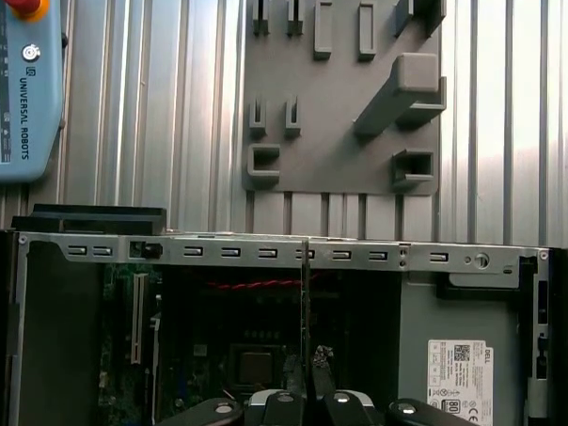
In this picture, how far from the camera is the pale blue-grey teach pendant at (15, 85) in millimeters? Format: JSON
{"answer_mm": 354}
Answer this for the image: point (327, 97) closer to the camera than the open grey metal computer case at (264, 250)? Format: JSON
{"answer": false}
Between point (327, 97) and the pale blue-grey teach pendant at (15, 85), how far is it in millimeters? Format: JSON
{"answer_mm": 305}
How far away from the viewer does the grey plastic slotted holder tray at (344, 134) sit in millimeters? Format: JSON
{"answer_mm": 391}
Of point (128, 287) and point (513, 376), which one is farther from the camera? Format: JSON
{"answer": "point (128, 287)"}
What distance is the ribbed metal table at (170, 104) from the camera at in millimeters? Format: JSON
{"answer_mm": 392}
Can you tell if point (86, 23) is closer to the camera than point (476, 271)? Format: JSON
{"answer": false}
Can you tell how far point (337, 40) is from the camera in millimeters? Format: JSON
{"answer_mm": 396}
